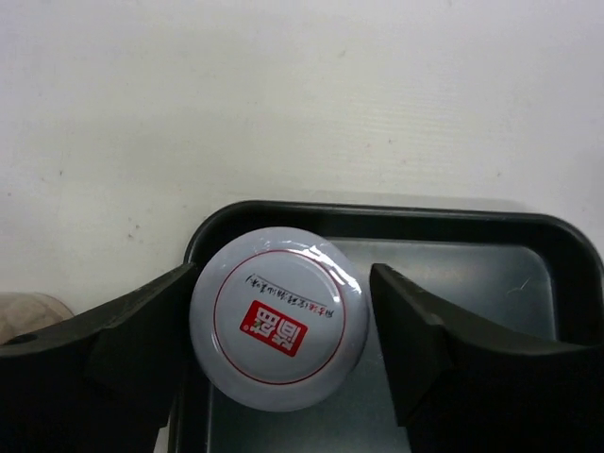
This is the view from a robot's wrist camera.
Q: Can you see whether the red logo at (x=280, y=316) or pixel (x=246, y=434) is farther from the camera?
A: pixel (x=246, y=434)
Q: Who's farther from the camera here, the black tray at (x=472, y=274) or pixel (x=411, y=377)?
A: the black tray at (x=472, y=274)
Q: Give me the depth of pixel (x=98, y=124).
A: ~0.231 m
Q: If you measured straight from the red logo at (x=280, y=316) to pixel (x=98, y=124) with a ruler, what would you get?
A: ~0.187 m
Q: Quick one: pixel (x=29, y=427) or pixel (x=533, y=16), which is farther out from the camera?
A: pixel (x=533, y=16)
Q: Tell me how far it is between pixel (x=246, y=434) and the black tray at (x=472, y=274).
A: ~0.166 m
